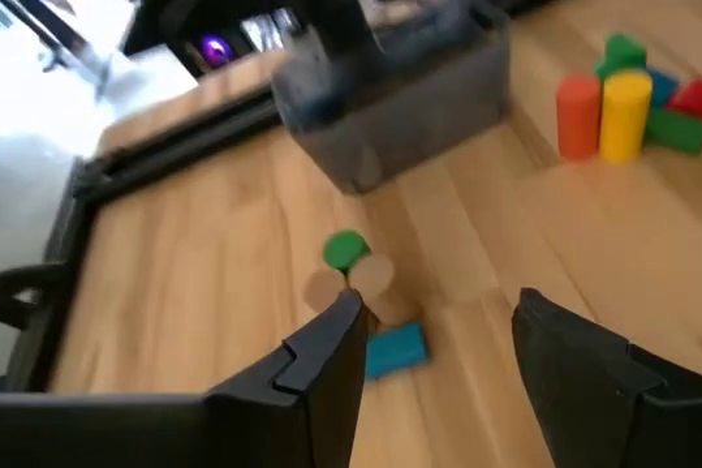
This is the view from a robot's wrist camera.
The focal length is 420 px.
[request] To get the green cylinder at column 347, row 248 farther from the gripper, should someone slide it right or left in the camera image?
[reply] left
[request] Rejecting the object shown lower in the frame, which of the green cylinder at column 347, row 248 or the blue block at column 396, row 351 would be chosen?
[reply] the green cylinder
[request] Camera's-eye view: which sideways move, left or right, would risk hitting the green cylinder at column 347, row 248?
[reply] left
